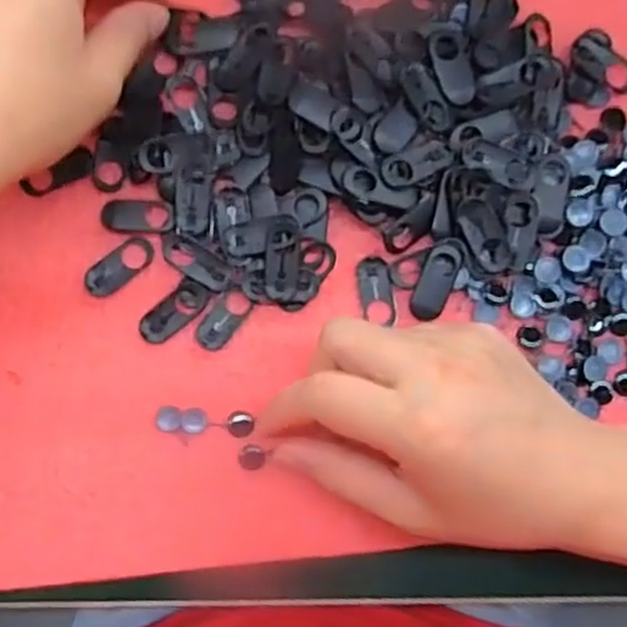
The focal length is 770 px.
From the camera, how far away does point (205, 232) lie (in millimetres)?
319

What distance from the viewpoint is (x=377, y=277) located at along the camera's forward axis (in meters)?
0.327

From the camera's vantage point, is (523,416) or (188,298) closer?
(523,416)

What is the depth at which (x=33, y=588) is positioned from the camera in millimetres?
299

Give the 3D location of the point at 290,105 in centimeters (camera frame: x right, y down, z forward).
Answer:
(-1.0, -8.3, 31.7)

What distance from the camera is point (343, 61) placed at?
325mm

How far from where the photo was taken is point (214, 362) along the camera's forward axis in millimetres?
318

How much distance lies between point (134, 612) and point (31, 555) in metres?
0.191

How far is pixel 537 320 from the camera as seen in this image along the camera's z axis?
1.077ft

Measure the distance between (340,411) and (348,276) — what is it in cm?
7.6

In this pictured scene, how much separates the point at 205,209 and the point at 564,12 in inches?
6.79

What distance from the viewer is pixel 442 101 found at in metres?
0.327

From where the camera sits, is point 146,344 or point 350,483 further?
point 146,344

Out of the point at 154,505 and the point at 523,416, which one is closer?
the point at 523,416

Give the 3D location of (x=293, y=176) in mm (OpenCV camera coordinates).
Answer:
(-9, -56, 324)

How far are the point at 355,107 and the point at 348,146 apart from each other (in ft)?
0.055

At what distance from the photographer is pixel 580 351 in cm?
32.7

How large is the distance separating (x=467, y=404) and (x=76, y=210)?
17.9cm

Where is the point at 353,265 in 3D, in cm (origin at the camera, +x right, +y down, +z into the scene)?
(1.6, -2.0, 32.7)

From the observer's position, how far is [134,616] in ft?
1.539

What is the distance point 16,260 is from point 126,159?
0.063 m
